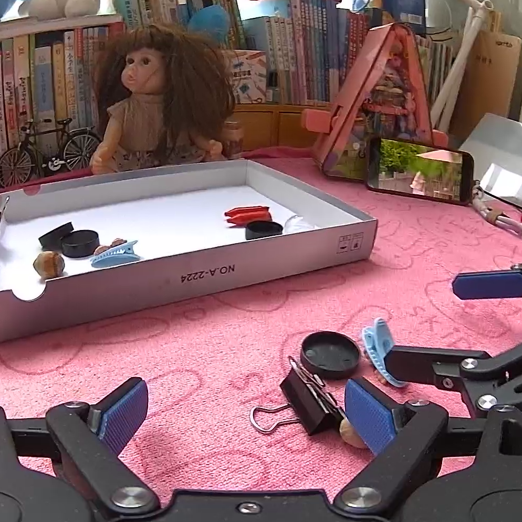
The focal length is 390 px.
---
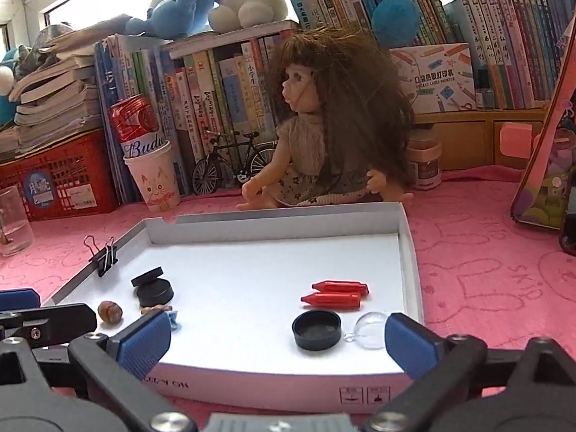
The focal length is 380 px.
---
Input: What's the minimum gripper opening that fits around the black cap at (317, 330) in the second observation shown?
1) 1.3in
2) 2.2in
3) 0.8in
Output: 1) 1.3in
